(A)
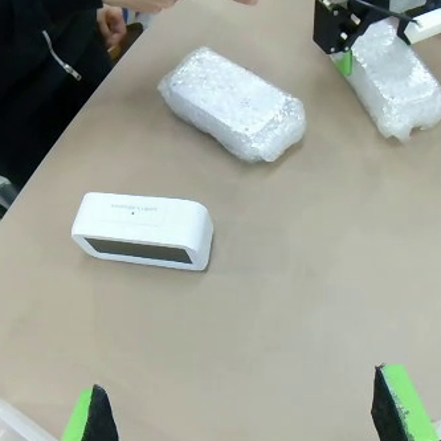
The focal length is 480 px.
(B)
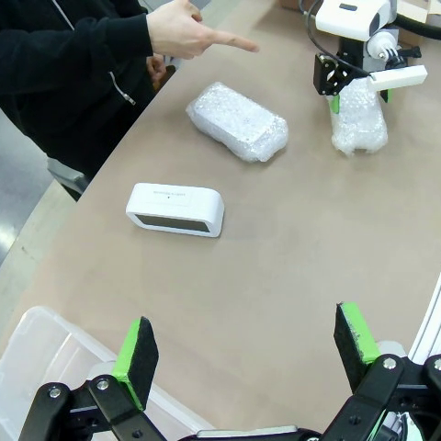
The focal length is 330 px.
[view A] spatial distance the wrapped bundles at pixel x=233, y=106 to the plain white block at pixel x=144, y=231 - 17.3 cm.
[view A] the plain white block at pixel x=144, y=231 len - 13.9 cm.
